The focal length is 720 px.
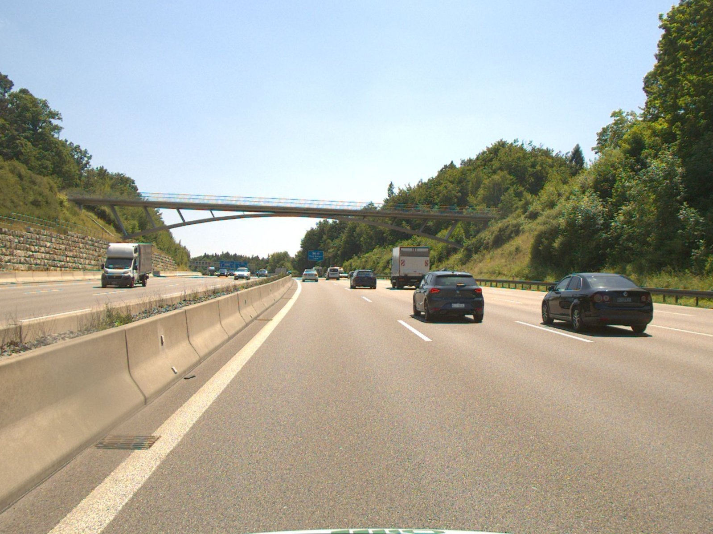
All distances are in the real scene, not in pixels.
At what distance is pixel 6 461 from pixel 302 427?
287cm

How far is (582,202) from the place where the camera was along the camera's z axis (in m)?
62.6

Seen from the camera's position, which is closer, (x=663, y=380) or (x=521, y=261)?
(x=663, y=380)

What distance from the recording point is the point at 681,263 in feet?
156

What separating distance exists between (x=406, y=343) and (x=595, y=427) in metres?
7.80

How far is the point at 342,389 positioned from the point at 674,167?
158 ft

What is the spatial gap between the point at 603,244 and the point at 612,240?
1.75 metres

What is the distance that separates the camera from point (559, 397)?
871cm

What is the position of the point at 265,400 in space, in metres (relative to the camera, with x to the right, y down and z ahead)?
(-1.05, 1.47, 8.30)

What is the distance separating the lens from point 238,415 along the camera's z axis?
7.37 m

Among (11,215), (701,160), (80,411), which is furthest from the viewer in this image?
(11,215)

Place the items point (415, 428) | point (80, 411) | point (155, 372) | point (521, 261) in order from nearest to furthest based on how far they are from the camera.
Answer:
point (80, 411) → point (415, 428) → point (155, 372) → point (521, 261)

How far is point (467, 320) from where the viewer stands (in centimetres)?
2135

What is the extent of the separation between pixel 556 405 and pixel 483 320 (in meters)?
12.7

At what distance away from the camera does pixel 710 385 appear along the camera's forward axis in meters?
9.67

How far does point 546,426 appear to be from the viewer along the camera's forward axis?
23.2 ft

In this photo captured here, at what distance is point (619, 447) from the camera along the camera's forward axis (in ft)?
20.6

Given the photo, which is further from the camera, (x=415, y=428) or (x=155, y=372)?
(x=155, y=372)

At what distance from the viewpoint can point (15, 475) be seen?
4728mm

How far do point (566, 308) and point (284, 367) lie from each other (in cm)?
1009

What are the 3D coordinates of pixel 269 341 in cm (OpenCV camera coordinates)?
(-179, 146, 1476)

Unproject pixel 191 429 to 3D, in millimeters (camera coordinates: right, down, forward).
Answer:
(-1554, 1460, 6775)

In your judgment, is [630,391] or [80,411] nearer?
[80,411]
